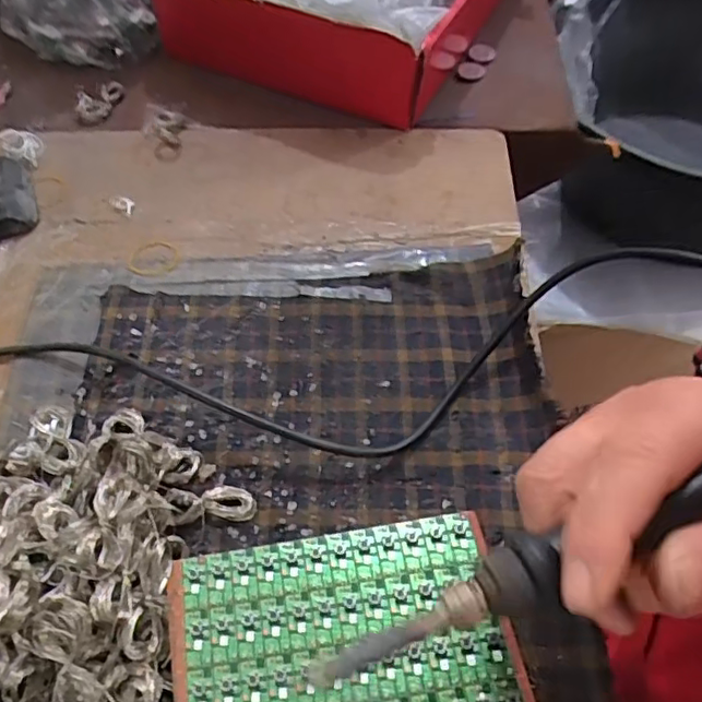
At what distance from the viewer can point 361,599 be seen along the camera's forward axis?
0.25 m

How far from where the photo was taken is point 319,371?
1.138 feet

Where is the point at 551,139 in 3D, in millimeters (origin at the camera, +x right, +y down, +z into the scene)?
(138, -146, 462)

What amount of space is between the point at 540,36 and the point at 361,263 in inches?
10.66

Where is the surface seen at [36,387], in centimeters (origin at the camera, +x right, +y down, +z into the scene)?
(-17.0, 2.0, 33.6)

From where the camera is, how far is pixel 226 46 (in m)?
0.46

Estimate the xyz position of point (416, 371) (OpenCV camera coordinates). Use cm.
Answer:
(3.4, 1.1, 34.6)

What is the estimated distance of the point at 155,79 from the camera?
48.8 centimetres

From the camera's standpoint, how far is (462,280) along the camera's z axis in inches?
14.96

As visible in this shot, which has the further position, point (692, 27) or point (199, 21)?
point (692, 27)

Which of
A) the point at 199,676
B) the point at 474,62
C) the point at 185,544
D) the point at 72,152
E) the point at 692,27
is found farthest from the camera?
the point at 692,27

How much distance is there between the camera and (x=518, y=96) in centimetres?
47.5

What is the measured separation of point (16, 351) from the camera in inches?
13.70

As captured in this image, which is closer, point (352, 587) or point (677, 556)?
point (677, 556)

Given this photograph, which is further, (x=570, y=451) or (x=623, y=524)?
(x=570, y=451)

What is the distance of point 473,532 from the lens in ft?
0.87

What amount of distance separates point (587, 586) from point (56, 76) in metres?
0.51

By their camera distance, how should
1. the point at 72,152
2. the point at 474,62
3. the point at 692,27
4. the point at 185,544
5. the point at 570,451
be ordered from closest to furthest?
the point at 570,451 → the point at 185,544 → the point at 72,152 → the point at 474,62 → the point at 692,27

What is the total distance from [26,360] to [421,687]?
0.26 m

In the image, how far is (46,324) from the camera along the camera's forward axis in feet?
1.17

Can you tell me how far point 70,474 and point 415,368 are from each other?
0.18 metres

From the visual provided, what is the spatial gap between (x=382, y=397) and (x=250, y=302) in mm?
96

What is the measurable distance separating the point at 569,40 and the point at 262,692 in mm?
742
